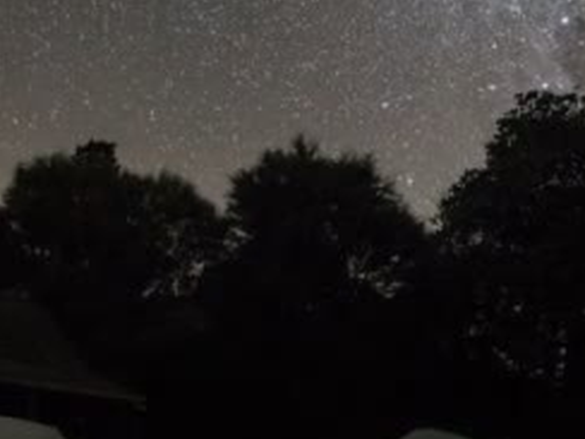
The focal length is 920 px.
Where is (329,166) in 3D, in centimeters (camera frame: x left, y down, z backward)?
(-129, -188, -3278)

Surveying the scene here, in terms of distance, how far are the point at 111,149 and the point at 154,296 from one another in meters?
9.69

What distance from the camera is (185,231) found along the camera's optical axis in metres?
35.6

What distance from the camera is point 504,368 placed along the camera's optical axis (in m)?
29.1

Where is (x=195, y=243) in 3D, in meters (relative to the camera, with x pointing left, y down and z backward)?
(3.75, 0.92, -35.14)

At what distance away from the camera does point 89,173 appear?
35732mm

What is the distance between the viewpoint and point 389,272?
31.4 meters

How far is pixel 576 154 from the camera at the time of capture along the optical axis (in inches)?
1031

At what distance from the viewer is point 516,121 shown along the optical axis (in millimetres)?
28838

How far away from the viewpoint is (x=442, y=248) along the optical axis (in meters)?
28.9

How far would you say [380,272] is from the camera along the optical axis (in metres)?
31.5

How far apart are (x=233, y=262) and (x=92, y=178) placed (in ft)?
25.0

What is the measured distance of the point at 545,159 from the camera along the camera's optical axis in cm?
2607

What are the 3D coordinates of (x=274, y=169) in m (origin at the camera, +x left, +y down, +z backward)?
(0.67, -1.81, -33.03)
